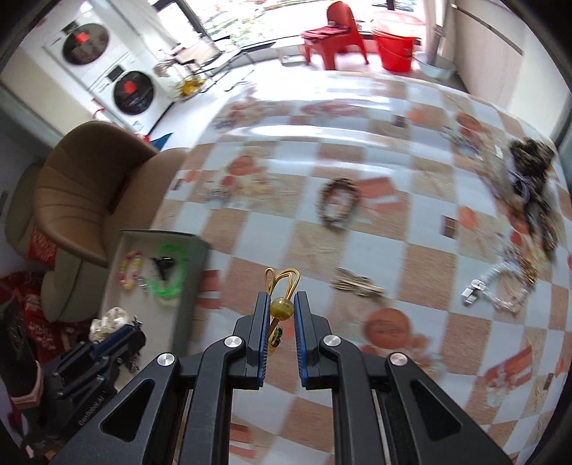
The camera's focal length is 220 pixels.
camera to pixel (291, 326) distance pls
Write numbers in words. Two hundred twenty-two millimetres.
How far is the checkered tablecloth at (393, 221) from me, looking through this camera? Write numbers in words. Two hundred twenty-three millimetres.
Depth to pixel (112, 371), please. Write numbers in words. One hundred sixteen millimetres.
